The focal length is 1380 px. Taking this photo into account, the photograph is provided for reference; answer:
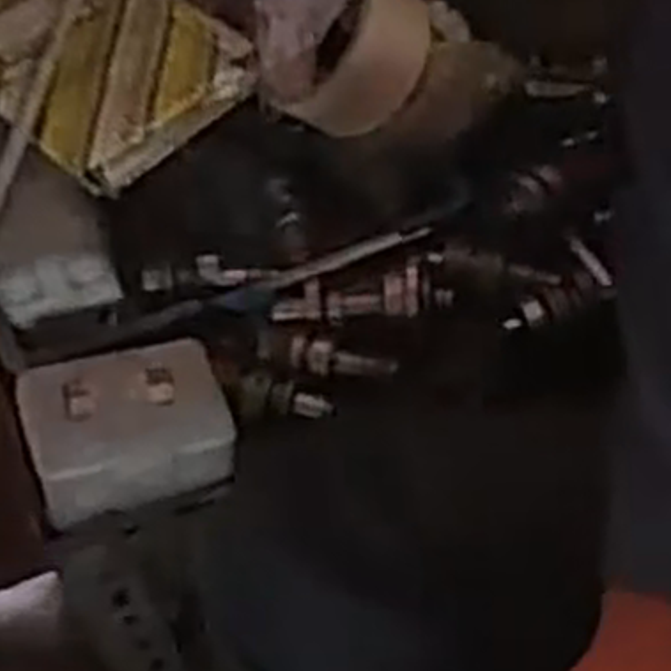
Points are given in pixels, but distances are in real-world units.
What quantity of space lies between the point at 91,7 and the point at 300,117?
11.9 cm

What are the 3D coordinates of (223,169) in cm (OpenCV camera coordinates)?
(-6.3, -9.5, 83.8)

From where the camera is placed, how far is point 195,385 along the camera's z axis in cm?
65.6

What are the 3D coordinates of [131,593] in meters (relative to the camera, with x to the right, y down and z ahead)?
(-0.101, 0.129, 0.696)

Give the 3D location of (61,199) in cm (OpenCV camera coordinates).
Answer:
(-13.5, -6.6, 72.5)

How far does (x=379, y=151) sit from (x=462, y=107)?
5.0 cm

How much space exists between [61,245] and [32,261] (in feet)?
0.051

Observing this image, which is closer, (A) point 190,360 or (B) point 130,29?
(A) point 190,360

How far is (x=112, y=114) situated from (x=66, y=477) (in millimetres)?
196

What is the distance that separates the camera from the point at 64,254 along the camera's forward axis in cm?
70.3

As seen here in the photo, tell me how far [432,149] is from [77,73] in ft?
0.599

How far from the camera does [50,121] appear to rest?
71.5 centimetres

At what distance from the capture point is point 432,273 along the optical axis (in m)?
0.727

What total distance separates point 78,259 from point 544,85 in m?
0.295

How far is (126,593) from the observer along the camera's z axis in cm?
69.1

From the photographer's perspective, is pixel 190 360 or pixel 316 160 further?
pixel 316 160

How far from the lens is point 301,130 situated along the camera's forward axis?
0.794m

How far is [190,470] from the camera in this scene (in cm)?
64.6

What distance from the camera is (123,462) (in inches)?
24.95

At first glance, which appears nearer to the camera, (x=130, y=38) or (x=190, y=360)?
(x=190, y=360)

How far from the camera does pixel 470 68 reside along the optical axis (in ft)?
2.387
